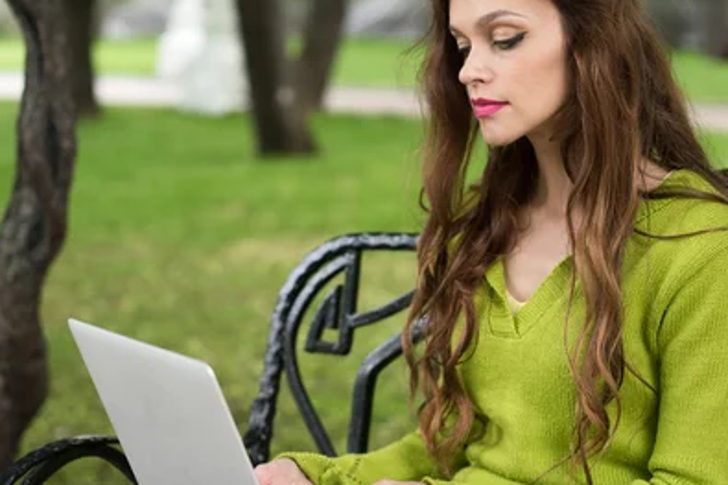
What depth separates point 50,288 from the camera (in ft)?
24.2

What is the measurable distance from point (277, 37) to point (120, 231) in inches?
47.3

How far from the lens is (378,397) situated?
603cm

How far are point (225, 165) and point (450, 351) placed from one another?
7289 mm

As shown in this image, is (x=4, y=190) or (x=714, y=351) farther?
(x=4, y=190)

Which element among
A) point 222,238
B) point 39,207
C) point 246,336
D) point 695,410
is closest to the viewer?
point 695,410

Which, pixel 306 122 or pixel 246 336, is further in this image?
pixel 306 122

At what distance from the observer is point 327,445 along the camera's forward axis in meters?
2.66

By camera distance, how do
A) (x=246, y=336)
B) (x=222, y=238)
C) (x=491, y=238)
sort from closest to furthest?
(x=491, y=238), (x=246, y=336), (x=222, y=238)

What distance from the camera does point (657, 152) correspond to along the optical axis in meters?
2.11

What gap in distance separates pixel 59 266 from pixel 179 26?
524 centimetres

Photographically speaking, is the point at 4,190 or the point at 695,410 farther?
the point at 4,190

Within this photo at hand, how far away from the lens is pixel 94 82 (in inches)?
415

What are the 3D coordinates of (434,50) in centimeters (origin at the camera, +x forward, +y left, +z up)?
(224, -9, 25)

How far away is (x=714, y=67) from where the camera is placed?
10378 mm

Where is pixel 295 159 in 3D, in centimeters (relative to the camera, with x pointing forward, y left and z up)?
(924, 37, 45)

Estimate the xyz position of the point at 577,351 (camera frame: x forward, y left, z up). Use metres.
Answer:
(1.98, -0.25, -0.13)

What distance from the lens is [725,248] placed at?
194 centimetres

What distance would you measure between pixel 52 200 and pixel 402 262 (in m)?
4.65

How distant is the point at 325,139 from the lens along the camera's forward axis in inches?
390

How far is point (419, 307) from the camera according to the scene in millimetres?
2290

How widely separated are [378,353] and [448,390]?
40 centimetres

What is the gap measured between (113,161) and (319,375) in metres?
3.69
